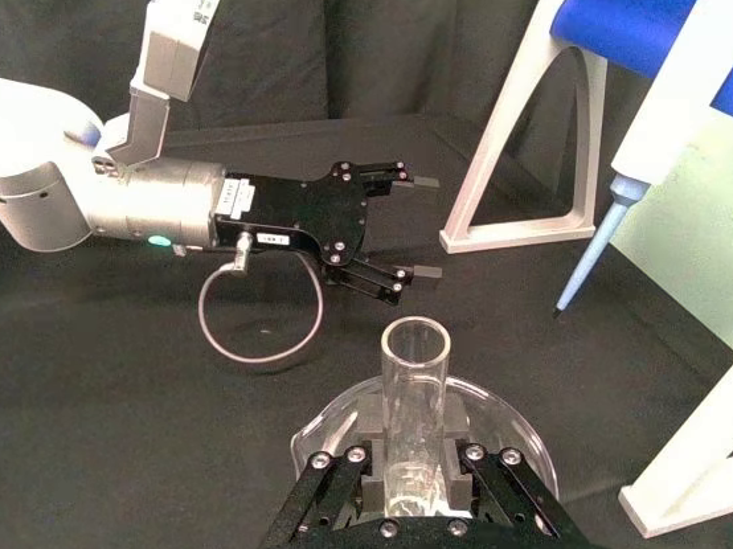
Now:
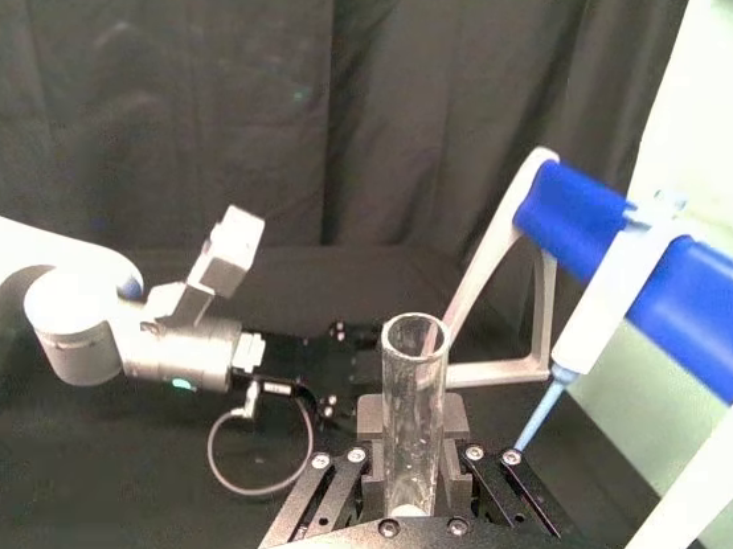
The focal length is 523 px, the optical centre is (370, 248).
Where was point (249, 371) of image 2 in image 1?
[236, 217]
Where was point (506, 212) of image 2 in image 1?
[540, 25]
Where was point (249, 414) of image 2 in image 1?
[241, 268]
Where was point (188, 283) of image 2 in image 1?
[132, 90]
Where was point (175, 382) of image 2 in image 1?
[152, 240]
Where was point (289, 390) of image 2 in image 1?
[287, 241]
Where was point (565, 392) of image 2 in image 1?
[612, 245]
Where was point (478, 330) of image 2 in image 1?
[507, 191]
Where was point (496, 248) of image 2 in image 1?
[530, 73]
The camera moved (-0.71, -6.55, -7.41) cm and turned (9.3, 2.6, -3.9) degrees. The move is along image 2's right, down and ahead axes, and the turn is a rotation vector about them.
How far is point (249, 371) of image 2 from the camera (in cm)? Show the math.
Match in image 1: (236, 217)
Lens distortion: small
Corrected for the turn = (236, 217) rotated by (-9.3, -2.6, 3.9) degrees = (210, 292)
Parallax in y = 292 - 371 = -79 px
Pixels from centre = 292 - 248 = 44 px
Depth = (focal length * move down - pixels from centre * move ahead) / parallax = (523 * (-6.55) - 44 * (-7.41)) / (-79) = (-3425.65 - (-326.04)) / (-79) = -3099.61 / (-79) = 39.2 cm
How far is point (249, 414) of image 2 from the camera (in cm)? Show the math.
Match in image 1: (241, 268)
Lens distortion: small
Corrected for the turn = (241, 268) rotated by (-9.3, -2.6, 3.9) degrees = (209, 345)
Parallax in y = 345 - 414 = -69 px
Pixels from centre = 345 - 248 = 97 px
Depth = (focal length * move down - pixels from centre * move ahead) / parallax = (523 * (-6.55) - 97 * (-7.41)) / (-69) = (-3425.65 - (-718.77)) / (-69) = -2706.88 / (-69) = 39.2 cm
